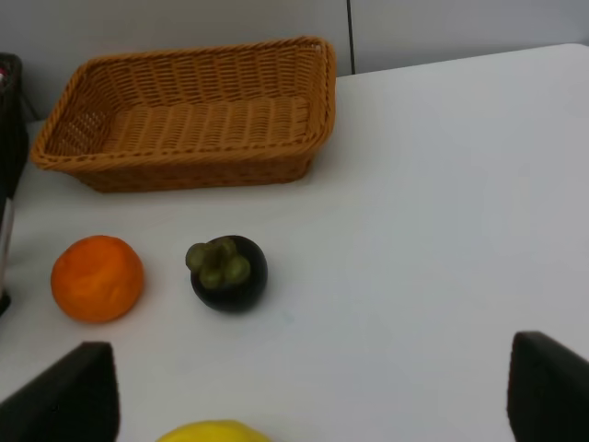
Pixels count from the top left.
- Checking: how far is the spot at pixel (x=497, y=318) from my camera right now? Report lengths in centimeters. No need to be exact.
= 42
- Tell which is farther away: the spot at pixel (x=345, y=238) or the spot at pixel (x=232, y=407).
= spot at pixel (x=345, y=238)
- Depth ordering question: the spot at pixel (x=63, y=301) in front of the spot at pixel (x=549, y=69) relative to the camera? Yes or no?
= yes
